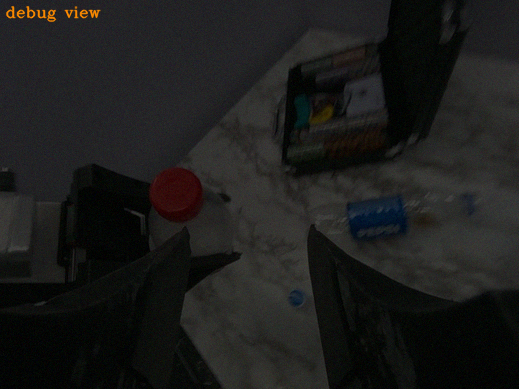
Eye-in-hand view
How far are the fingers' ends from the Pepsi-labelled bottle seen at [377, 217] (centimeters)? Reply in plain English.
32.9 cm in a straight line.
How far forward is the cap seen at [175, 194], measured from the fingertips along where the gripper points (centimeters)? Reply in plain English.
I'd say 3.9 cm.
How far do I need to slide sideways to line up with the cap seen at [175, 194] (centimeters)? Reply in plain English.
Close to 4.4 cm left.
